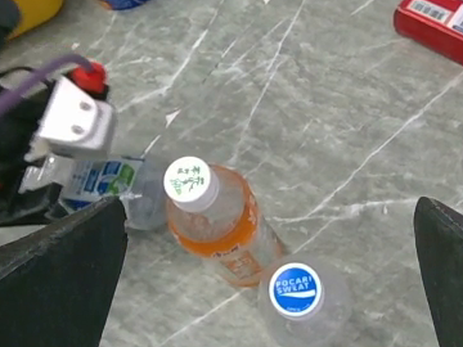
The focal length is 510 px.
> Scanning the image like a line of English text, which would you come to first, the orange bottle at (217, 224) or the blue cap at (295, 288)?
The orange bottle.
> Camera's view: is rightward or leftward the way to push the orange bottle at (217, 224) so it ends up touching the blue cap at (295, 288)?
Rightward.
